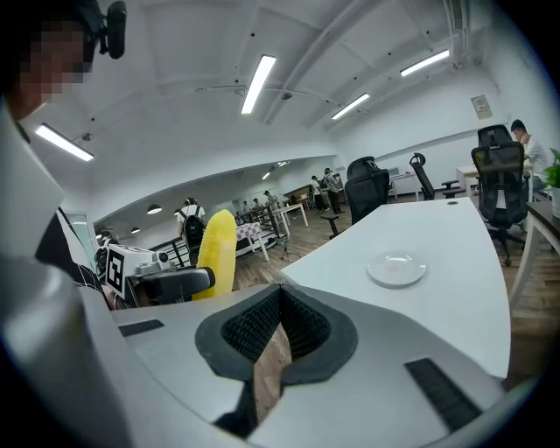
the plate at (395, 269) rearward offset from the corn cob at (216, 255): 0.4 ft.
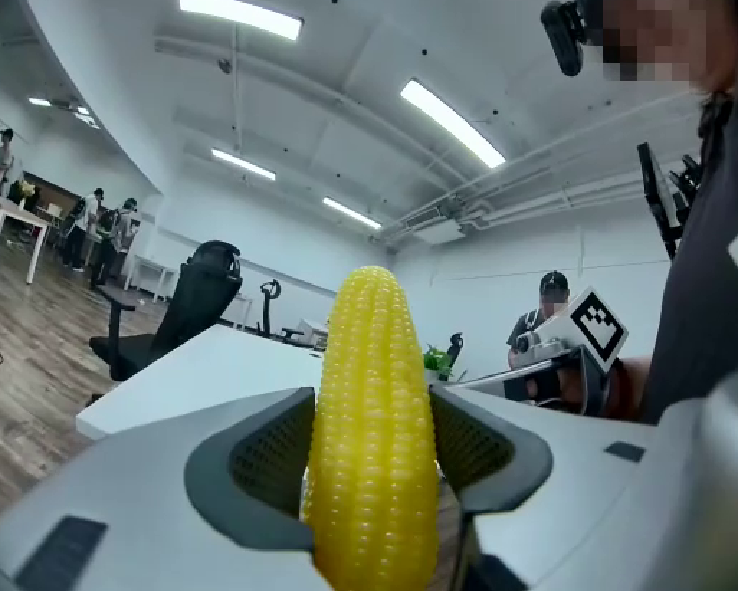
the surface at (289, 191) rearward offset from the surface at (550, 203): 8.0 ft.
